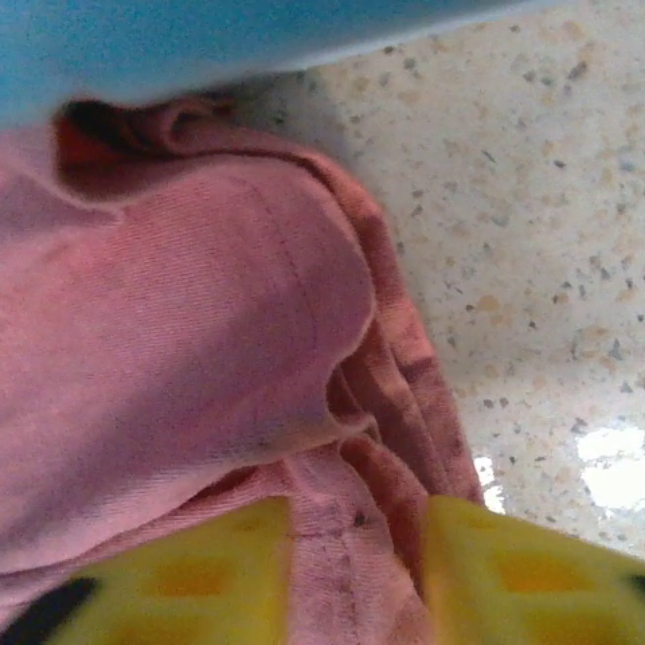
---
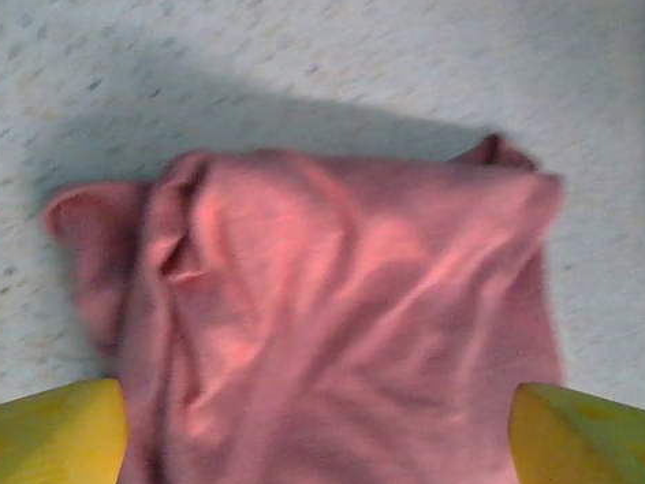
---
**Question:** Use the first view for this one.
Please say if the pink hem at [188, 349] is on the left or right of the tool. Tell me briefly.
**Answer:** From what I can see, left.

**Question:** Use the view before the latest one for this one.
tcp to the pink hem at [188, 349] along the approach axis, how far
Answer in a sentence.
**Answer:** That'd be 0.030 m.

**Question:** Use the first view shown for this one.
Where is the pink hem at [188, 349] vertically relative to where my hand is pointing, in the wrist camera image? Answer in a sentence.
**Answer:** I'd say 0.019 m up.

